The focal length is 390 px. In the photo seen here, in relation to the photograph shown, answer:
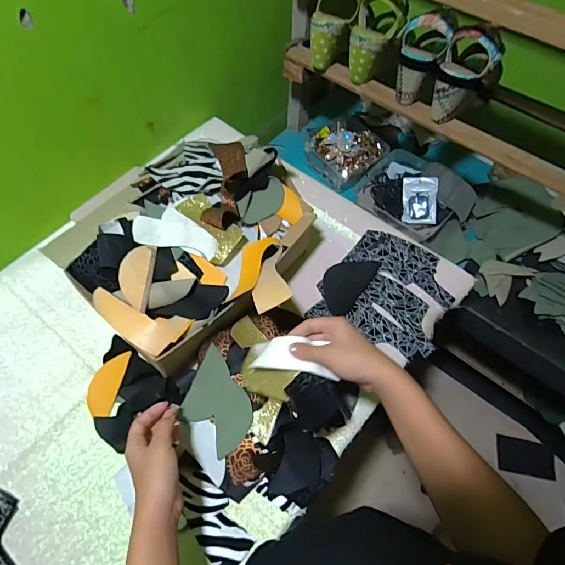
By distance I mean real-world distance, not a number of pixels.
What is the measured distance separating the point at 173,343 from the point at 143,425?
0.326 ft

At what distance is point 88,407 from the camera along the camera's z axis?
553 mm

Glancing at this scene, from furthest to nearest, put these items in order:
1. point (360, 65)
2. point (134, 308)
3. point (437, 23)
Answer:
point (360, 65) > point (437, 23) > point (134, 308)

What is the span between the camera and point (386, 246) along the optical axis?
2.236ft

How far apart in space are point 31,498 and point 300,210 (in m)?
0.527

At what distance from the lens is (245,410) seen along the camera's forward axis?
0.534m

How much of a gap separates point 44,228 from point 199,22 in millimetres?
443

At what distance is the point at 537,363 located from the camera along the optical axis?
0.763 m

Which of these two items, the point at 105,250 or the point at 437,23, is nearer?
the point at 105,250

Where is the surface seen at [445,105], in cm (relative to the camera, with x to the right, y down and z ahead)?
(27.0, -29.3, 65.1)

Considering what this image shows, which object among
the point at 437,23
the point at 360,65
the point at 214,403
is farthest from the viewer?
the point at 360,65

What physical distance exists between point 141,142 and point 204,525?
63.5cm

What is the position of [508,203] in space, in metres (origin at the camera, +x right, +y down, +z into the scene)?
(0.494, -0.174, 0.863)

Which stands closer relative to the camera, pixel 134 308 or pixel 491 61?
pixel 134 308

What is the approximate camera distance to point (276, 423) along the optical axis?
52.3 centimetres

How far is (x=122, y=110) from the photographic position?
0.661 m

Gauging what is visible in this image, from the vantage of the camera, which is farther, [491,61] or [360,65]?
[360,65]

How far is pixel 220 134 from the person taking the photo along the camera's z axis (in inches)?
31.29

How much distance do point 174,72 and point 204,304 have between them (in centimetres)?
44.4

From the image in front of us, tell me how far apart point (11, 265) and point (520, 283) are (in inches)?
37.34

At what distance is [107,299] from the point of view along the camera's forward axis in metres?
0.496

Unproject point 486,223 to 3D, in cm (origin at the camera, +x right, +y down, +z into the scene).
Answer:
(44.6, -12.9, 86.5)

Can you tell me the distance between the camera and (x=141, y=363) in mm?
557
